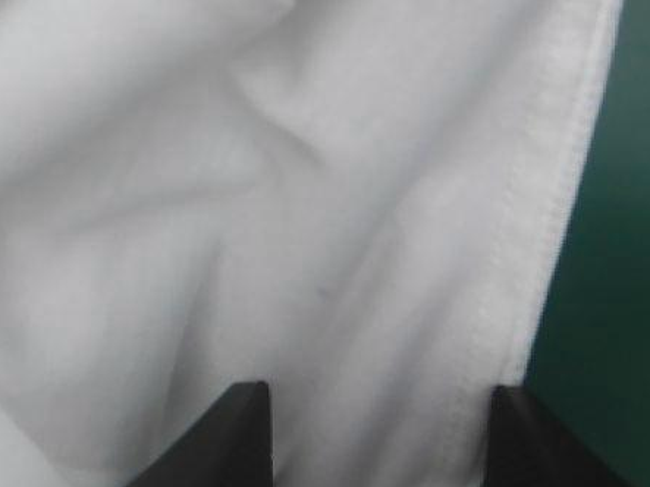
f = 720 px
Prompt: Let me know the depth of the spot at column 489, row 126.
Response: 11.6 cm

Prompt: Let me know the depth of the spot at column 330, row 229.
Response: 12.5 cm

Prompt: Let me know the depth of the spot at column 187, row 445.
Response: 9.6 cm

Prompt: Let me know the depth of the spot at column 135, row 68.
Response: 11.9 cm

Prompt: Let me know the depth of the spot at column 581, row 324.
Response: 12.0 cm

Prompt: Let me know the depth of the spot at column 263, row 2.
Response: 11.5 cm

